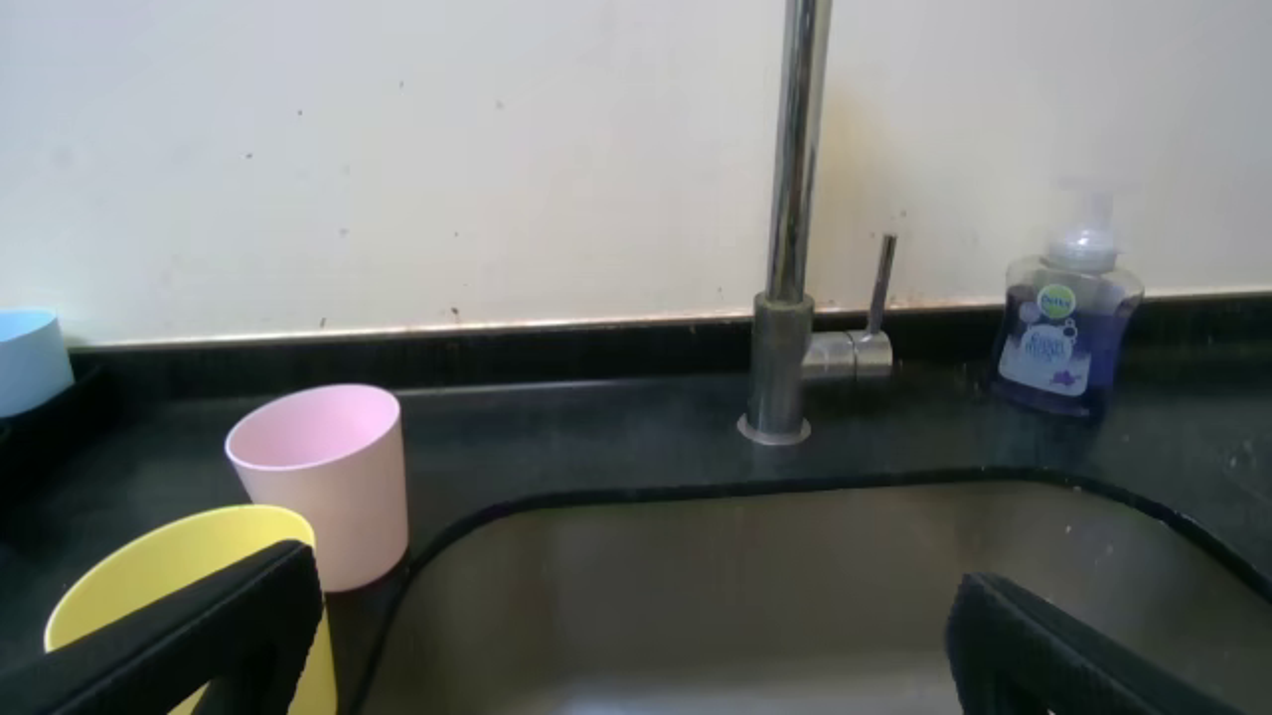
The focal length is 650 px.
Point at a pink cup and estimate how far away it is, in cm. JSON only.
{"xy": [315, 445], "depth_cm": 33.3}
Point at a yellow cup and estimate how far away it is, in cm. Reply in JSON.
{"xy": [191, 547], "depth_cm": 24.7}
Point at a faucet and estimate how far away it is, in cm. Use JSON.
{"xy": [797, 356], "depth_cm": 40.0}
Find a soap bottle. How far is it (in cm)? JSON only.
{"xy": [1076, 296], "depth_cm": 42.2}
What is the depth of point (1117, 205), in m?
0.496
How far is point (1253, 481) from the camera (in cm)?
38.3
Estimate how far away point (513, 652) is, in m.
0.392
